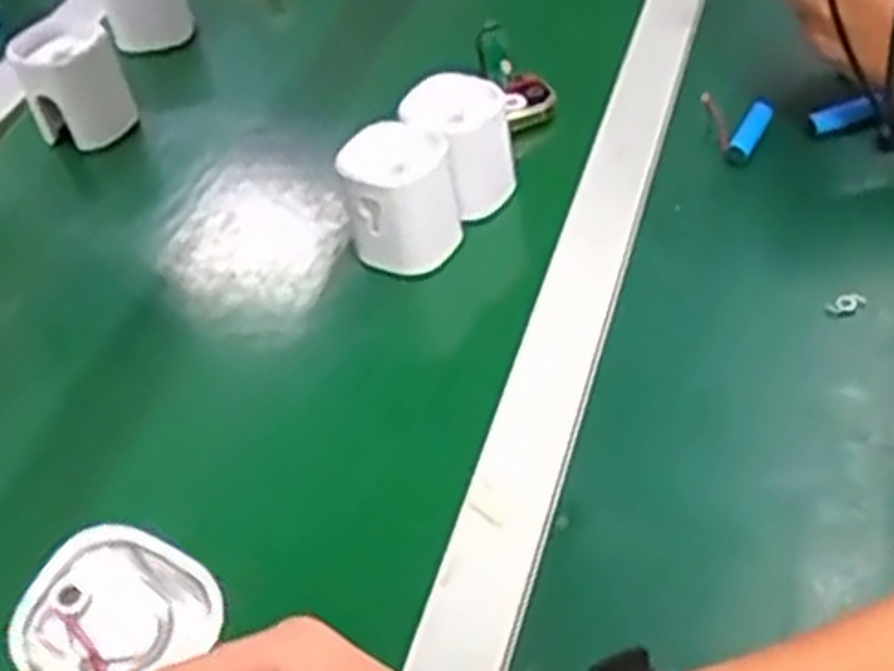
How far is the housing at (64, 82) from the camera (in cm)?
77.6
